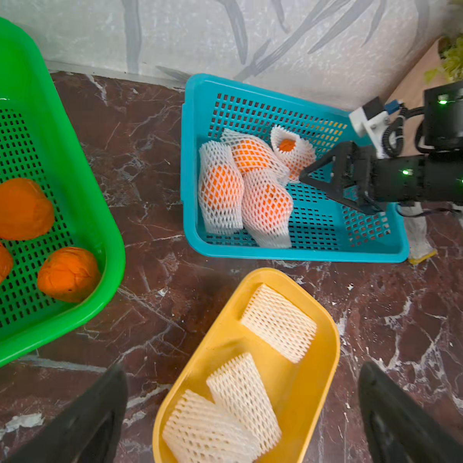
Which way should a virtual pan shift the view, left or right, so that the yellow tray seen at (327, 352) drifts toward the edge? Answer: left
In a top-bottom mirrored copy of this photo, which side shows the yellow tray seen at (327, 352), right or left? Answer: right
